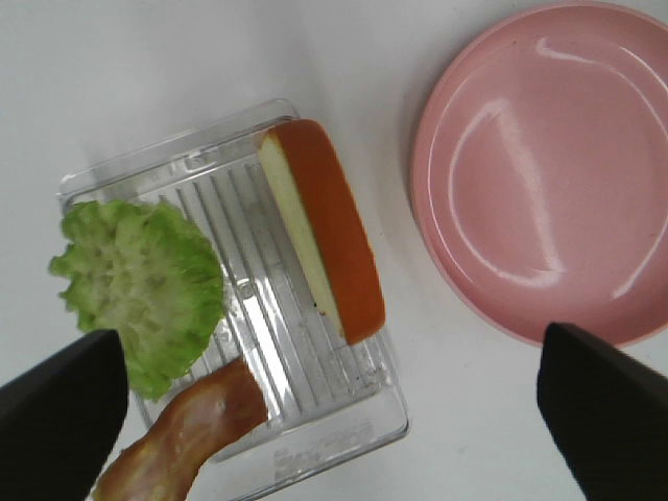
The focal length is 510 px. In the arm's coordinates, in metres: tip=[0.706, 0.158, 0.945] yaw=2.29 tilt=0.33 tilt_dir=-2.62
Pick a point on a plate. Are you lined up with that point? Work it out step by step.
Plate: pixel (539, 176)
Spot straight below the gripper: (302, 264)
Gap right in the image ≈ 0.151 m
Gap up in the image ≈ 0.060 m
Image right, in the arm's axes = (cos(yaw), sin(yaw)) = (cos(2.29), sin(2.29)) = (-0.659, 0.752)
Image up, in the arm's axes = (-sin(yaw), cos(yaw)) = (-0.752, -0.659)
Move = gap right * image right + gap up * image up = 0.151 * (-0.659, 0.752) + 0.060 * (-0.752, -0.659) = (-0.145, 0.074) m
Target = tip + move = (0.706, 0.158) + (-0.145, 0.074) = (0.561, 0.232) m
Distance to move = sqrt((-0.145)^2 + 0.074^2) = 0.163 m
Lined up (within 0.02 m)? 0.163 >= 0.02, so no
